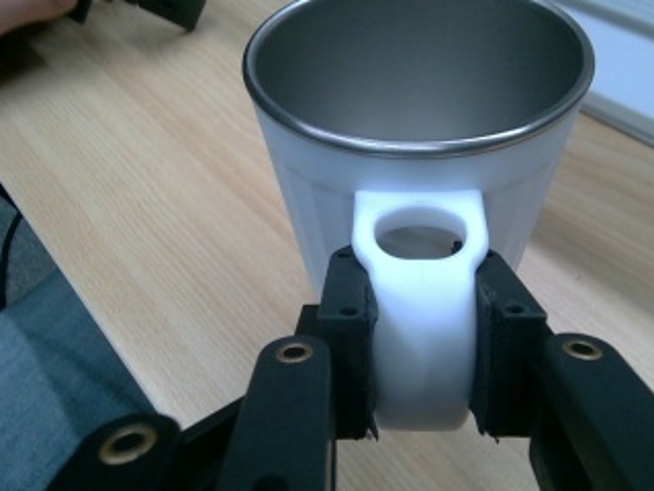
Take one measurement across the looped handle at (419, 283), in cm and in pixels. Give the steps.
Real size ≈ 4.7 cm
Edges: (419, 193), (419, 428)
Apparent size = 428 − 193 = 235 px
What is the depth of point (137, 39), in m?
0.31
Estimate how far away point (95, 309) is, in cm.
18.8
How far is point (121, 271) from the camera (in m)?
0.20
